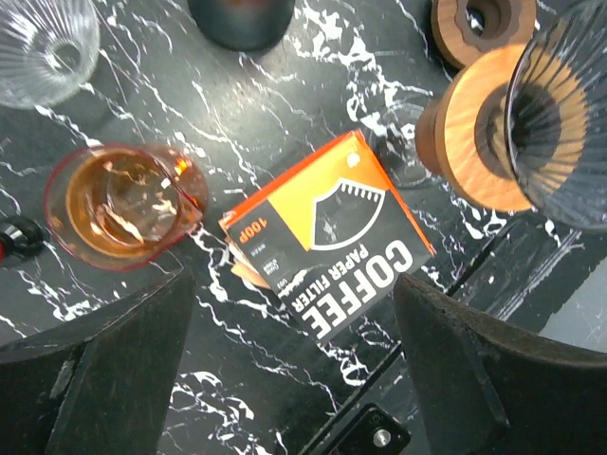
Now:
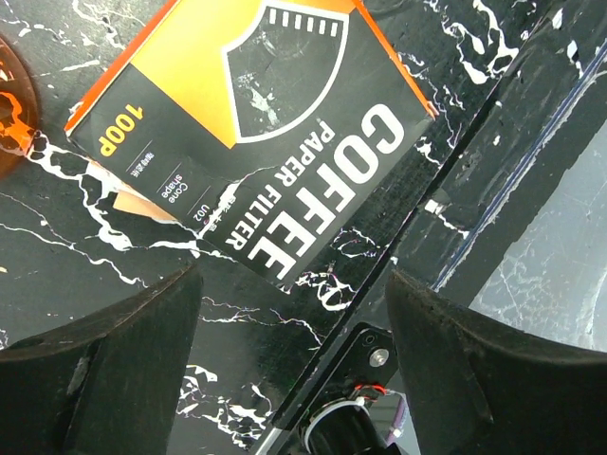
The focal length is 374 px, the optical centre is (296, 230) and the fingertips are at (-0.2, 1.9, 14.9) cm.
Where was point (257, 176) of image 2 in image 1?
[317, 269]
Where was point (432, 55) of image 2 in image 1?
[442, 215]
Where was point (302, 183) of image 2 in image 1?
[343, 278]
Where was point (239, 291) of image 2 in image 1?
[286, 349]
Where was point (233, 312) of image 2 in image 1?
[278, 364]
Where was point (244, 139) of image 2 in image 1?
[315, 247]
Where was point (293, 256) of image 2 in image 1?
[330, 324]
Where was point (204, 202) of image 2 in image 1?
[285, 277]
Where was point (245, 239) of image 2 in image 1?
[303, 305]
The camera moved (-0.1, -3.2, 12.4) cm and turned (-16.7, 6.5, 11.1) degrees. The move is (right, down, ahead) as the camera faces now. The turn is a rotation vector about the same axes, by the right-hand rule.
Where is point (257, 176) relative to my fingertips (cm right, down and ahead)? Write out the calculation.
Match in image 1: (317, 269)
Lens distortion: small
Without the rotation = (317, 269) rotated by (16.7, -6.5, -11.1) degrees = (271, 159)
Parallax in y = 159 - 176 = -17 px
Pixels from centre = 159 - 230 = -71 px
Depth = (focal length × move down - pixels from centre × move ahead) / parallax = (374 × (-3.2) - (-71) × 12.4) / (-17) = (-1196.8 - (-880.4)) / (-17) = -316.4 / (-17) = 18.6 cm
Right of the camera = (x - centre x) × depth / focal length = (257 - 296) × 18.6 / 374 = -1.9 cm
Down from the camera = (y - centre y) × depth / focal length = (176 - 230) × 18.6 / 374 = -2.7 cm
Offset = (right, down, depth) - fingertips = (-1.9, -2.7, 18.6) - (-0.2, 1.9, 14.9) = (-1.7, -4.6, 3.7) cm
If I closed now, would that point be between the fingertips? no
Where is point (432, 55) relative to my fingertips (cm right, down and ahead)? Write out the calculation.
Match in image 1: (442, 215)
Lens distortion: small
Without the rotation = (442, 215) rotated by (16.7, -6.5, -11.1) degrees = (386, 79)
Parallax in x = 386 - 432 = -46 px
Pixels from centre = 386 - 296 = 90 px
Depth = (focal length × move right - pixels from centre × move ahead) / parallax = (374 × (-0.1) - 90 × 12.4) / (-46) = (-37.4 - 1116) / (-46) = -1153.4 / (-46) = 25.1 cm
Right of the camera ≈ 9.3 cm
Down from the camera ≈ -11.9 cm
Offset = (right, down, depth) - fingertips = (9.3, -11.9, 25.1) - (-0.2, 1.9, 14.9) = (9.5, -13.8, 10.2) cm
If I closed now, would that point be between the fingertips? no
